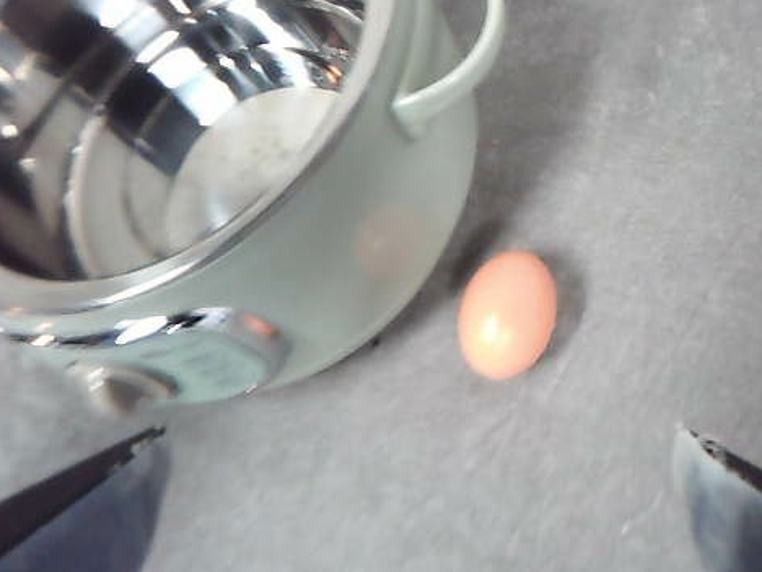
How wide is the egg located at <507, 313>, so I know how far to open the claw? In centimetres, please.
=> 4.3
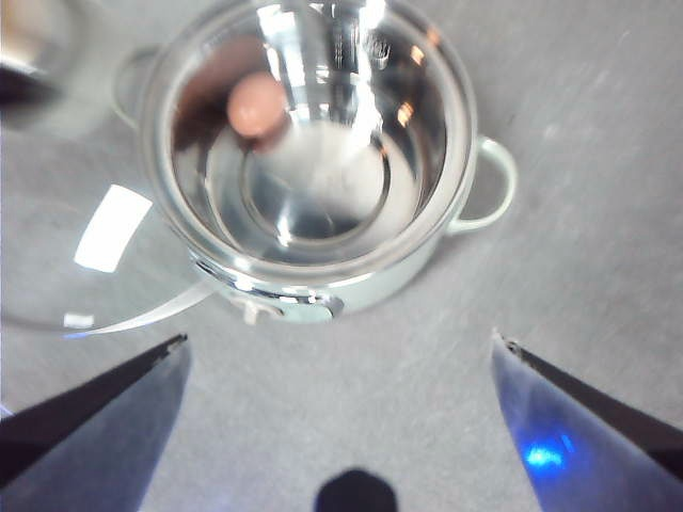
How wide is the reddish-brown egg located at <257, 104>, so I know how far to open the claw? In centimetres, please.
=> 5.5
